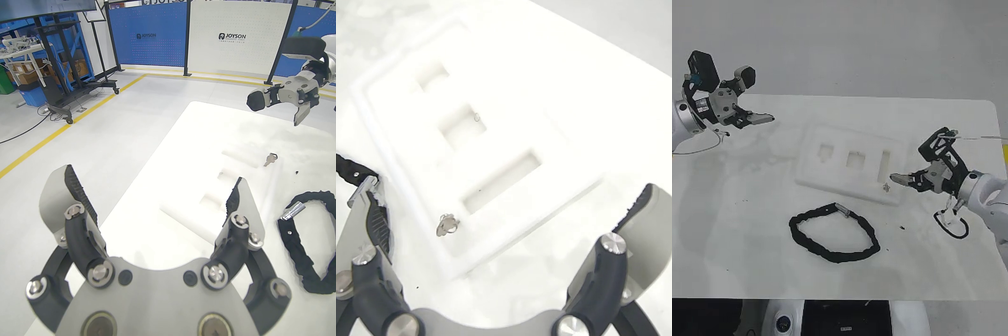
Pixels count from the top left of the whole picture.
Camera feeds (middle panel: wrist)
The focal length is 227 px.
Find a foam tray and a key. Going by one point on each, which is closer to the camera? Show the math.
Foam tray: pixel (401, 74), depth ≈ 31.3 cm
Key: pixel (446, 225), depth ≈ 24.2 cm
Compare the depths: 24.2 < 31.3
Answer: key
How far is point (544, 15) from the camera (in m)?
0.324
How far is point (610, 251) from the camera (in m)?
0.078
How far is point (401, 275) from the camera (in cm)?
27.9
